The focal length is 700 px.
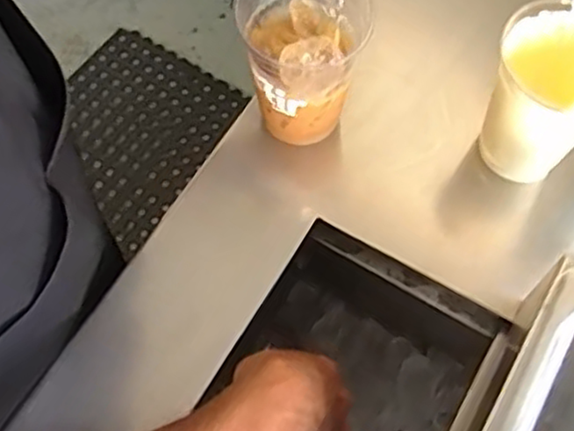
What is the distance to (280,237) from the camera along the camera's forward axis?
29.17 inches

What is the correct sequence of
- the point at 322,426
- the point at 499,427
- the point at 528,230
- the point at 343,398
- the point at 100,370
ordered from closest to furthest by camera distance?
the point at 499,427 < the point at 322,426 < the point at 343,398 < the point at 528,230 < the point at 100,370

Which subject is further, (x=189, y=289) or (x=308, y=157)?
(x=189, y=289)

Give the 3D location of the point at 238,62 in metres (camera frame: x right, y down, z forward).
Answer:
(-0.107, -0.338, 1.565)

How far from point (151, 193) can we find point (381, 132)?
3.076 feet

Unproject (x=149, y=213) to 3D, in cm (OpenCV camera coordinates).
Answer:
(-27.6, -0.4, 143.3)

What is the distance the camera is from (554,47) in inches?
18.81

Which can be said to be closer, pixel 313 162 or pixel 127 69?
pixel 313 162

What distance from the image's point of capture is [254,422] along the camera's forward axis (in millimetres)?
397

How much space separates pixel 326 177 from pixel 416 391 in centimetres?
22.0

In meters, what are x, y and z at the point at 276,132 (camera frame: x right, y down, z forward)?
(-0.008, -0.065, 0.551)

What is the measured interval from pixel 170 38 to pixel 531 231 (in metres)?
1.217

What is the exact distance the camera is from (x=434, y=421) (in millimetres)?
631

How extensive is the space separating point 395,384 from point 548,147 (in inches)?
10.88

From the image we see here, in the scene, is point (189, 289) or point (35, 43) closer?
point (35, 43)

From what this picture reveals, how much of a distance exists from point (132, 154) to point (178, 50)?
0.934 feet

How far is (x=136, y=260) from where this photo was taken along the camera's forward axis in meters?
0.740

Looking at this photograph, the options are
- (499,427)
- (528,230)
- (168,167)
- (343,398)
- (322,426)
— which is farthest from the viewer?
(168,167)

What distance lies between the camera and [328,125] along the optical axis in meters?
0.541

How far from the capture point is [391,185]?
592mm

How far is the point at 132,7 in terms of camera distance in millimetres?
1636

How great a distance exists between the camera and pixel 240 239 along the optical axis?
2.450 feet

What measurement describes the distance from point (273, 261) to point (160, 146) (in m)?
0.820
